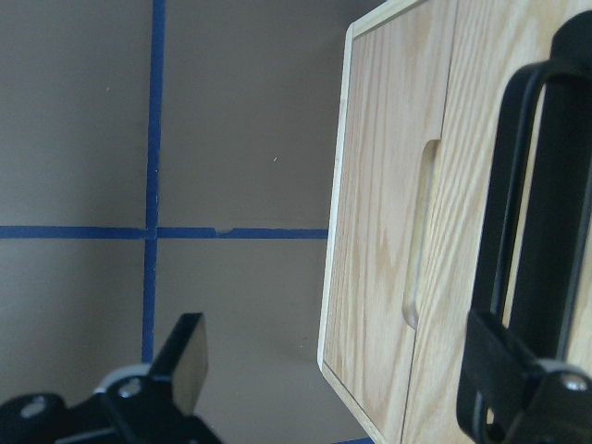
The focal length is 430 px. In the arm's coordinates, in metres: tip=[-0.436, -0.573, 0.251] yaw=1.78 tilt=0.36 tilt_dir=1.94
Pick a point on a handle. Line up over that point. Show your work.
Handle: at (558, 213)
Where the gripper would land: (226, 225)
Gap right in the picture ≈ 0.082 m
Gap up in the picture ≈ 0.039 m
Picture right, in the arm's axes = (cos(yaw), sin(yaw)) = (cos(1.78), sin(1.78)) = (-0.208, 0.978)
Picture up, in the arm's axes = (-sin(yaw), cos(yaw)) = (-0.978, -0.208)
Move = gap right × picture right + gap up × picture up = 0.082 × (-0.208, 0.978) + 0.039 × (-0.978, -0.208) = (-0.055, 0.072) m
Goal = tip + move = (-0.436, -0.573) + (-0.055, 0.072) = (-0.491, -0.501) m
Length of the move = √((-0.055)² + 0.072²) = 0.091 m
Lined up before the move (within 0.02 m)? 0.091 ≥ 0.02, so no
